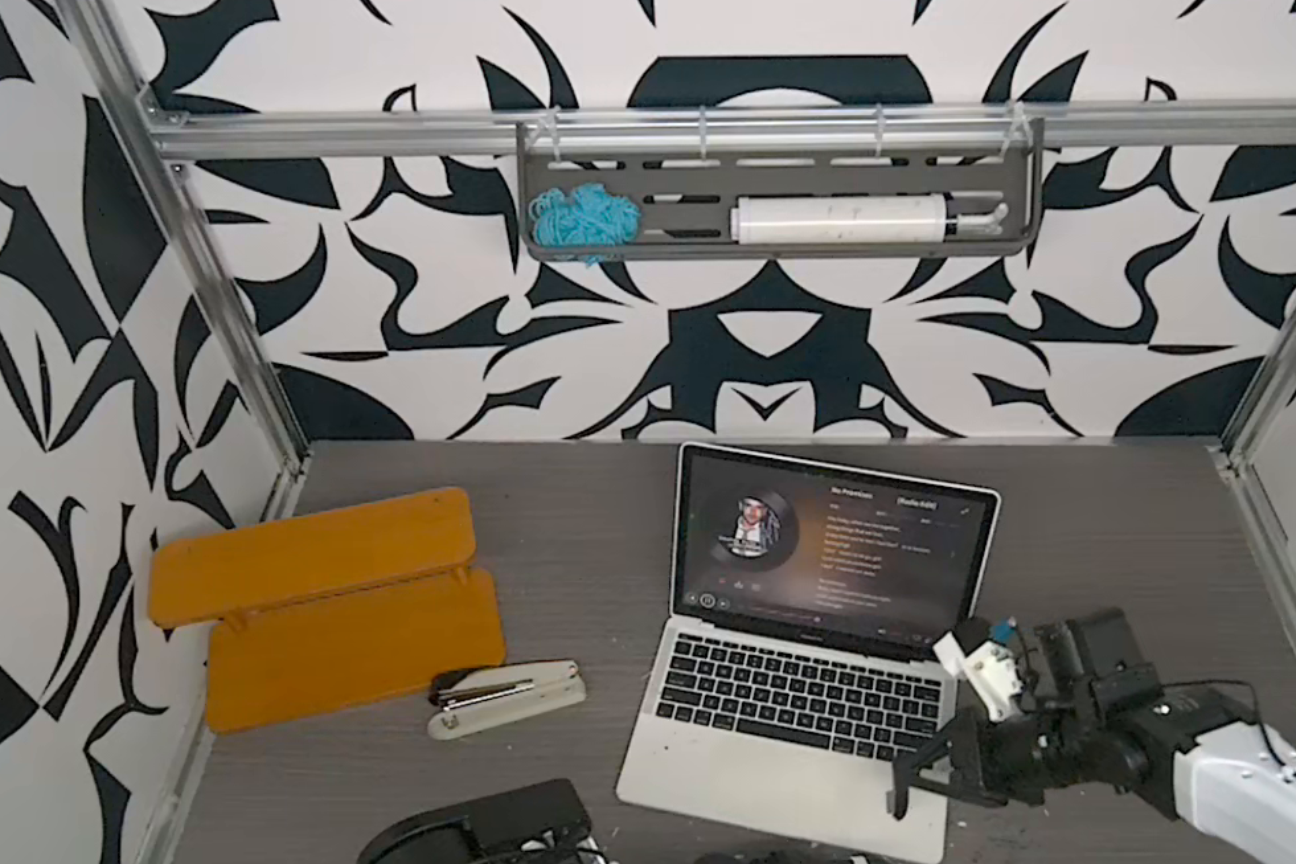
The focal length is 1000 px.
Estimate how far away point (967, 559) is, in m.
0.950
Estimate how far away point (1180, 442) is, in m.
1.247
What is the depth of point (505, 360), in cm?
116.5
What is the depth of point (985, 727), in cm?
75.9
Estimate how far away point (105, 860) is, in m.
0.899
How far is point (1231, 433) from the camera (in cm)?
124.9
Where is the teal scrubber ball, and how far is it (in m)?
(587, 218), 0.920 m
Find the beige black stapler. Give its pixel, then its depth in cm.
(467, 699), 97.7 cm
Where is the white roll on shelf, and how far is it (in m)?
(758, 218), 0.907 m
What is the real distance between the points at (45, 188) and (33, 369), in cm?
14.5
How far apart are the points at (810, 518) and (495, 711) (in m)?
0.357
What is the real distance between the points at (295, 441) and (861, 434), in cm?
69.7
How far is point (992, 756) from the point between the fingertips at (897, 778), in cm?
10.2
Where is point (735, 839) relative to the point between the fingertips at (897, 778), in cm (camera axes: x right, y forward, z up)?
-13.1, 8.5, -7.5
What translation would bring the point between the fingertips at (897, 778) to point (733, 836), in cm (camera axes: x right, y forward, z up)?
-13.4, 8.5, -7.3
